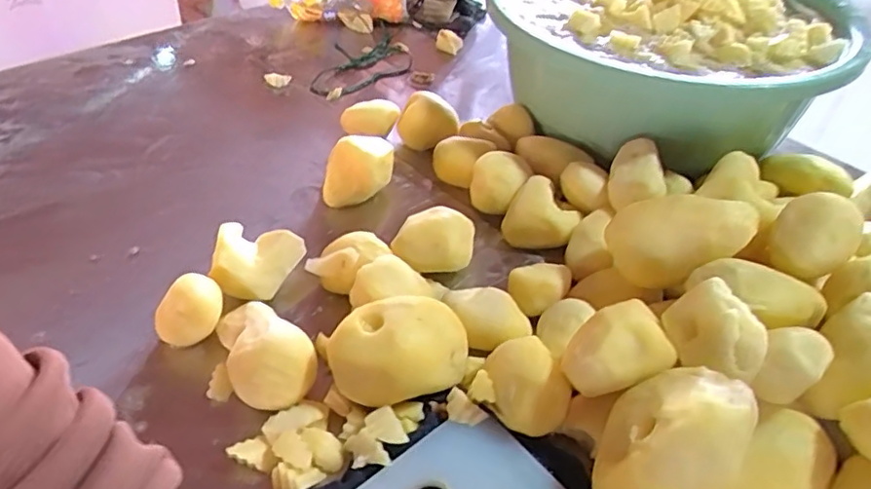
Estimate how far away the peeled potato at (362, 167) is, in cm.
63.1
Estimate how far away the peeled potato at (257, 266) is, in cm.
53.4
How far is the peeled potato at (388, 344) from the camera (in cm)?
45.4
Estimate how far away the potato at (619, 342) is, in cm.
41.0
